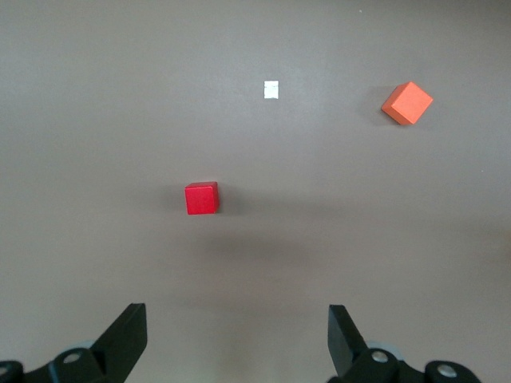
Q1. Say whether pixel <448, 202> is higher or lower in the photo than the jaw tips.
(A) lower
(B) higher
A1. B

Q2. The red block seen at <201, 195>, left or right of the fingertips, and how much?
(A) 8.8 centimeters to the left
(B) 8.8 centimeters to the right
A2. A

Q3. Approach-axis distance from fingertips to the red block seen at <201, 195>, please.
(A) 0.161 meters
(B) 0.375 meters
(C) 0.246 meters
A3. B

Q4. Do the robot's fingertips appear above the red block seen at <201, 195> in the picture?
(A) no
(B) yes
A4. A

